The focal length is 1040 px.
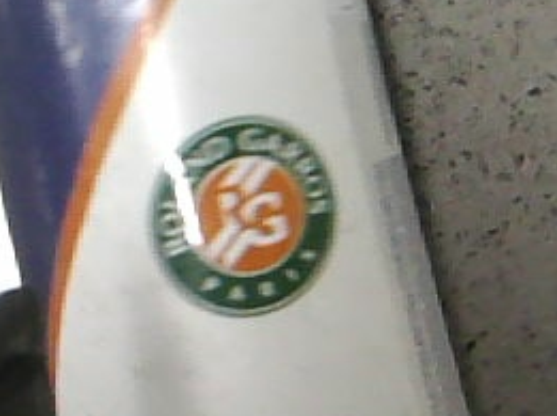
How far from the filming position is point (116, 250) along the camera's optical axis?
159 mm

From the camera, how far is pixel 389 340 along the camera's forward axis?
165 millimetres

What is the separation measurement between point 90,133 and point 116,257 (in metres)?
0.019

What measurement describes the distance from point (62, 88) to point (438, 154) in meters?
0.092

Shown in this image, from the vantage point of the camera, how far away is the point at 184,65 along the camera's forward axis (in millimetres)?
153

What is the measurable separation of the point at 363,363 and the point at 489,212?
0.071 meters

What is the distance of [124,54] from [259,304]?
1.64 inches

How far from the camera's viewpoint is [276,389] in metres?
0.160

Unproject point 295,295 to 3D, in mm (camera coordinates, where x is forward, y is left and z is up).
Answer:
(159, -3, -13)

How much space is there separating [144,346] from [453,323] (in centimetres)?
8.5

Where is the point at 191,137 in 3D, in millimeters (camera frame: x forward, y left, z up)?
(155, 13, 10)

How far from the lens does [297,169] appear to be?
158mm

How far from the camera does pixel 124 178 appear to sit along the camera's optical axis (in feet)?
0.513

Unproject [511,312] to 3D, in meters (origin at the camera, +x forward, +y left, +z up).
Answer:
(0.225, -0.050, -0.022)

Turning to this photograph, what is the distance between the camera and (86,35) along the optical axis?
15.4 cm

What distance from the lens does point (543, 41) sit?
219mm

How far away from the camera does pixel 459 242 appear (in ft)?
0.730

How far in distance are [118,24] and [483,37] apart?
9.4 centimetres
